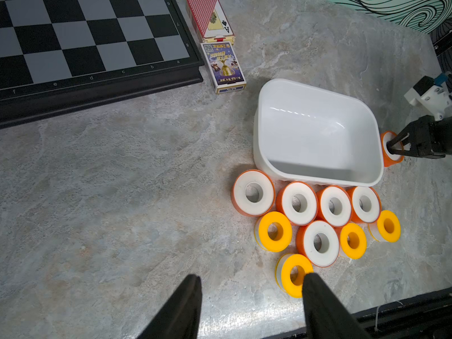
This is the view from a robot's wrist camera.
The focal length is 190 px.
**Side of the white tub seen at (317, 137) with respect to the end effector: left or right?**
I'd say right.

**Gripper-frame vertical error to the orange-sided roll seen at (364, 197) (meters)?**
It's 0.122 meters down in the gripper's frame.

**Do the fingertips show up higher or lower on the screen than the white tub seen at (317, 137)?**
In the picture, the fingertips appear lower than the white tub seen at (317, 137).

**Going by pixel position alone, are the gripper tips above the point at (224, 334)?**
Yes.

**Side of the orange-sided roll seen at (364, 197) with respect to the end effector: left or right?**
I'd say right.

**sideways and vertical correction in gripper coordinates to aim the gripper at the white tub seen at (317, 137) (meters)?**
Shift 0.135 meters right and 0.029 meters down.

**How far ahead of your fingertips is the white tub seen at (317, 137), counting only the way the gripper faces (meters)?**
I'd say 0.324 meters.

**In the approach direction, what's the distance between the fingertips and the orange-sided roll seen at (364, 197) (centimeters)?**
25.3 centimeters.

